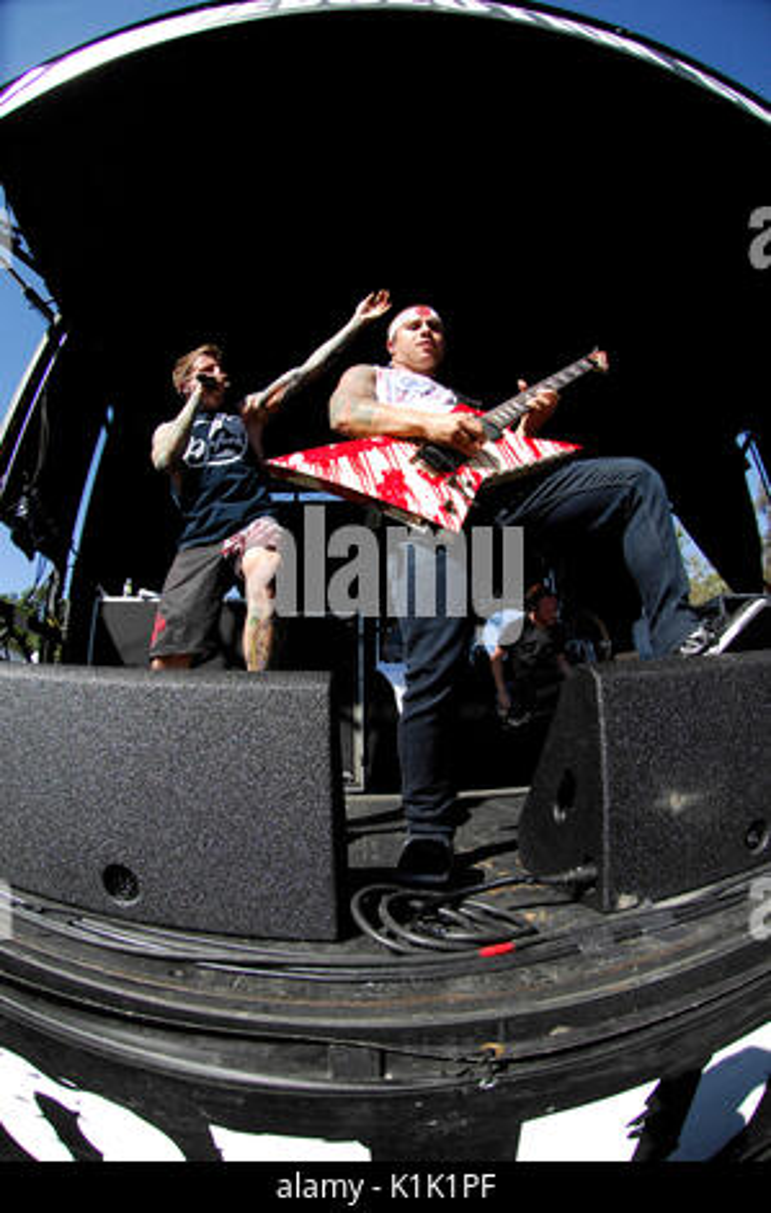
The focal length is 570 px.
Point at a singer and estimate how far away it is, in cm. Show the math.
Pixel: (225, 501)
Opposite edges: (189, 667), (370, 295)
Apparent span = sqrt((370 - 189)^2 + (667 - 295)^2) = 414 px
True span ≈ 165.3 cm
Depth = focal length * true span / apparent span = 570 * 165.3 / 414 = 227.6 cm
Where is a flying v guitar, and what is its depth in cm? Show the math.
Pixel: (434, 465)
Opposite edges: (279, 478), (607, 367)
Apparent span = sqrt((607 - 279)^2 + (478 - 367)^2) = 346 px
True span ≈ 105.4 cm
Depth = focal length * true span / apparent span = 570 * 105.4 / 346 = 173.6 cm
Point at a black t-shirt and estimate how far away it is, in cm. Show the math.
Pixel: (220, 481)
Opposite edges: (212, 543), (225, 414)
Apparent span = sqrt((225 - 212)^2 + (543 - 414)^2) = 130 px
True span ≈ 53.3 cm
Depth = focal length * true span / apparent span = 570 * 53.3 / 130 = 233.7 cm
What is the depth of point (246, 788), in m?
1.101
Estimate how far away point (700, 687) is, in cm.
122.8
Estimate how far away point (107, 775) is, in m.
1.149
